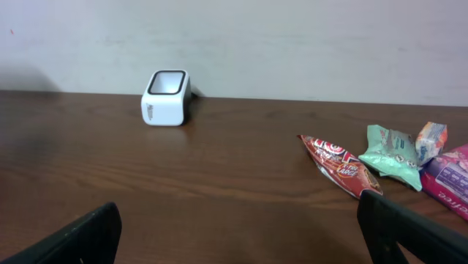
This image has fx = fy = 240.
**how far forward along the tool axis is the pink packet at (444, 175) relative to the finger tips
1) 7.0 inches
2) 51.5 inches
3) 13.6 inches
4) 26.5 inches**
1

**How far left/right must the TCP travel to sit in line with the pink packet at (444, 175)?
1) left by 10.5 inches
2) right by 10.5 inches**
2

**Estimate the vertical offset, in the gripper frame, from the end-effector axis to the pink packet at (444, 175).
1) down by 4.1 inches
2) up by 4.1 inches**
1

